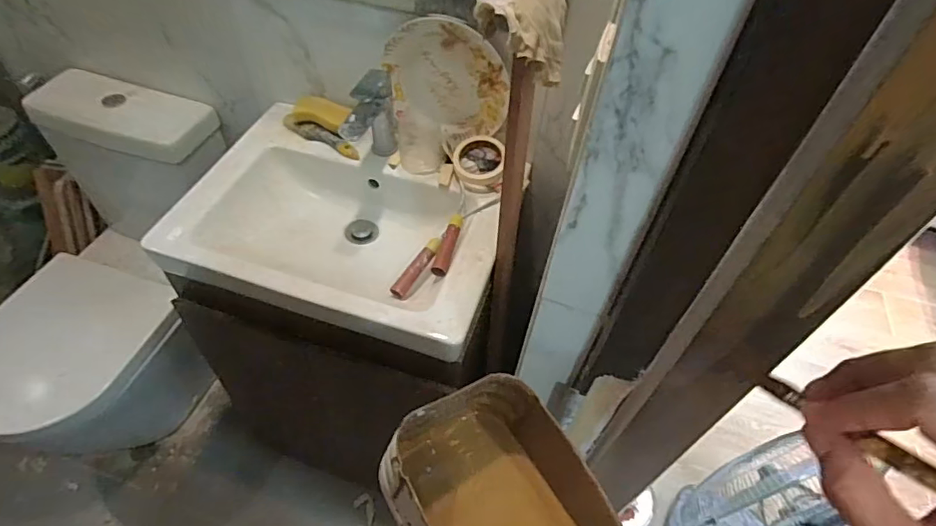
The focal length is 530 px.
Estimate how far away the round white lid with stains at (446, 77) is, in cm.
93.4
